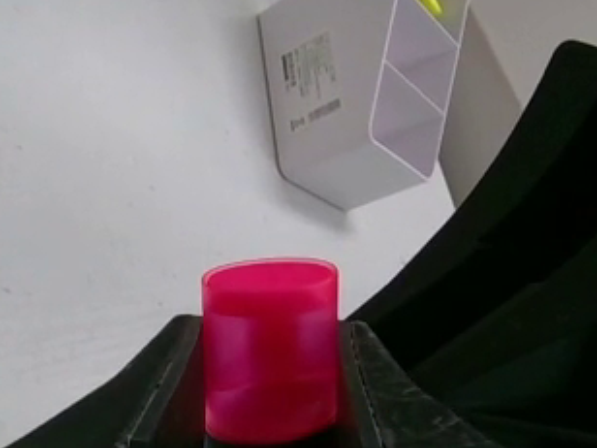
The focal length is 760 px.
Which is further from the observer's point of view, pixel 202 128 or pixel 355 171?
pixel 355 171

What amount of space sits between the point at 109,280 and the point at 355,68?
23.0 centimetres

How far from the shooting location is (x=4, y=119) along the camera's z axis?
32.8 cm

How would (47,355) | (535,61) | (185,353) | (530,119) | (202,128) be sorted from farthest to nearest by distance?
(535,61), (202,128), (47,355), (530,119), (185,353)

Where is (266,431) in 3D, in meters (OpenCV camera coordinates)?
(-0.006, 0.038, 0.138)

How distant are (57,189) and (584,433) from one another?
255 millimetres

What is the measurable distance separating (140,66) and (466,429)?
37.0cm

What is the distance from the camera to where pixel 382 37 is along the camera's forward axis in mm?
488

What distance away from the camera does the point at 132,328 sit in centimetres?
35.0

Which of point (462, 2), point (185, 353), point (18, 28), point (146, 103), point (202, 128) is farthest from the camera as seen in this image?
point (462, 2)

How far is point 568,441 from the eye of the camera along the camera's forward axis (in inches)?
6.17

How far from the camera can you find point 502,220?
0.561 ft

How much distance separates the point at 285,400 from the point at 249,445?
1.1 centimetres

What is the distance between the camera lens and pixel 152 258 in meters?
0.38

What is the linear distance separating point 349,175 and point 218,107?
10.4 centimetres

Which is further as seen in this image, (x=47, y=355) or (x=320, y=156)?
(x=320, y=156)

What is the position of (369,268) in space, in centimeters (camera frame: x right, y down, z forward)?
(5.4, 3.4, 58.0)

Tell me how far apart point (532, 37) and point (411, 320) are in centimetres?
70.8

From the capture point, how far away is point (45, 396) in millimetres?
297

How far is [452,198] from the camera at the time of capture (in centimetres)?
87.9

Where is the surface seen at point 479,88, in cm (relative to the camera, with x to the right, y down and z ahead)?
(20.1, -15.0, 84.7)

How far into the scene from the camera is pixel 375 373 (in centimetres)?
10.9

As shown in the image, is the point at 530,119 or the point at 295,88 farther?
the point at 295,88
